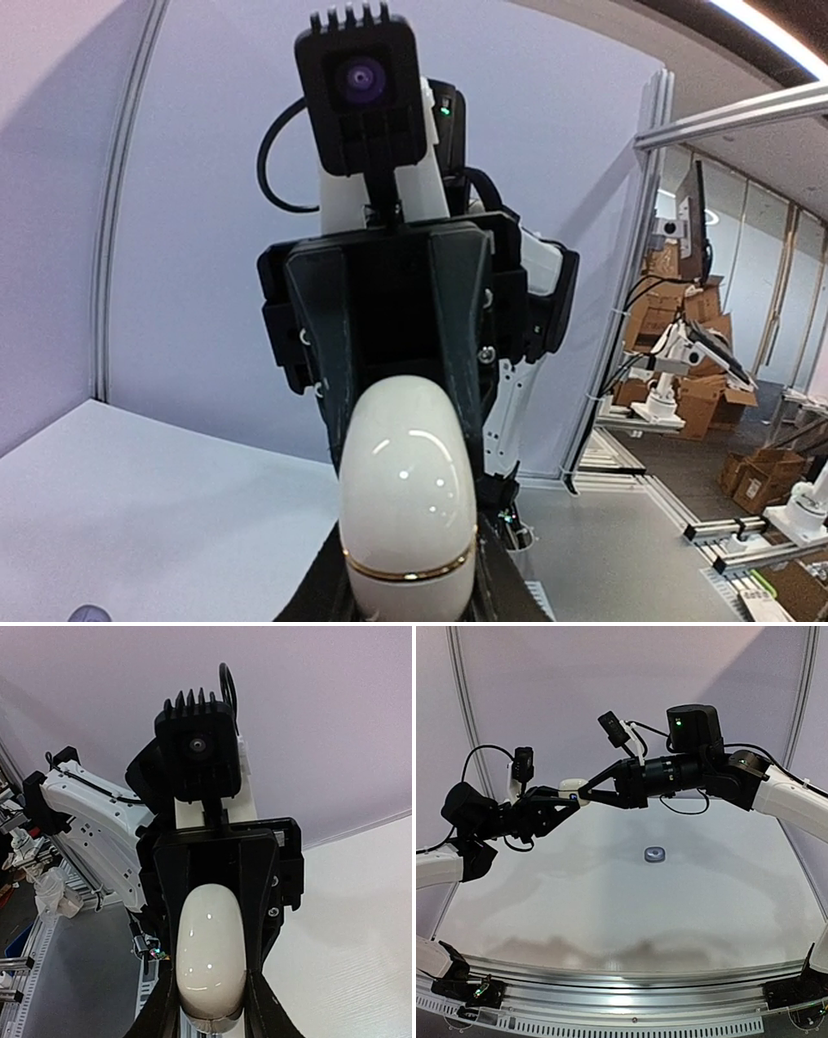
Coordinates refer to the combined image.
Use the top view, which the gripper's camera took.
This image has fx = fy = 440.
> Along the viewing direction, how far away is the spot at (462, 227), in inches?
6 in.
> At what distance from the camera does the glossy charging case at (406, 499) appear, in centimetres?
The glossy charging case at (406, 499) sits about 6 cm away.
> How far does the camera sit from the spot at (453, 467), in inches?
3 in or so.
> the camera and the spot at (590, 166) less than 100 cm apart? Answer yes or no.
Yes.
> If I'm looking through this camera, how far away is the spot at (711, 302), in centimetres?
Approximately 351 cm.
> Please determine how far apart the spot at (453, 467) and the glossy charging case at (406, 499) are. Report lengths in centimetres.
Straight line: 1 cm.
